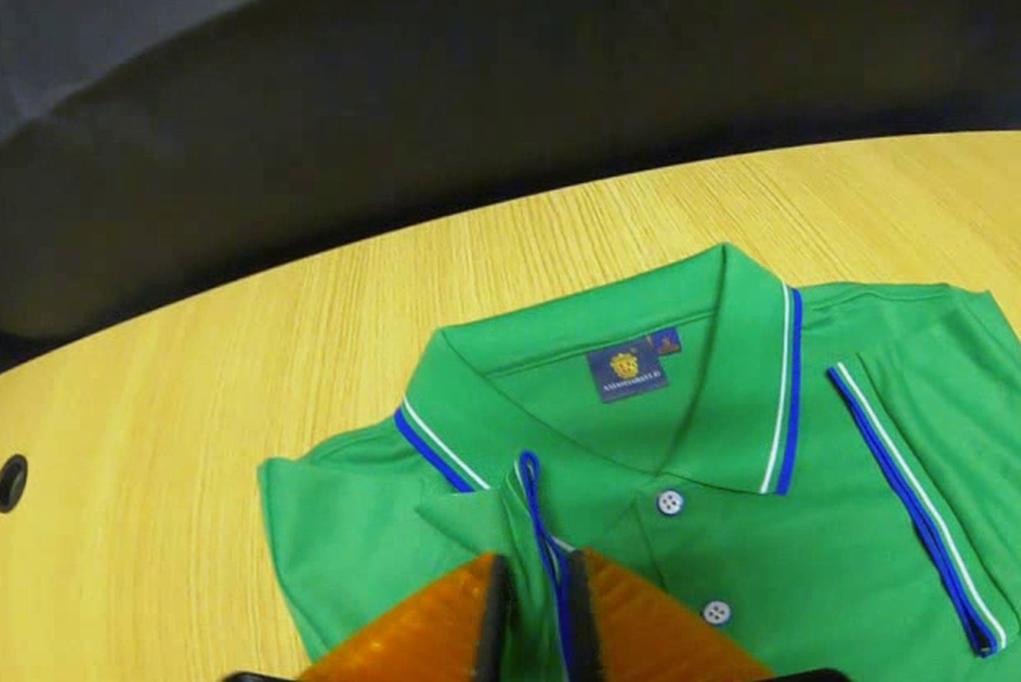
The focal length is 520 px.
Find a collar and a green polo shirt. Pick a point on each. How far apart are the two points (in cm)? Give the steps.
Collar: at (466, 422), depth ≈ 19.1 cm
Green polo shirt: at (801, 447), depth ≈ 16.6 cm
Difference across the image ≈ 12.0 cm
Depth difference = 19.1 - 16.6 = 2.5 cm
Distance = √(difference across the image² + depth difference²) = √(12.0² + 2.5²) = 12.3 cm
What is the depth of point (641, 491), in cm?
16.5
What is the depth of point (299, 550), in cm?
17.1
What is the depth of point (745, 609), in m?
0.132
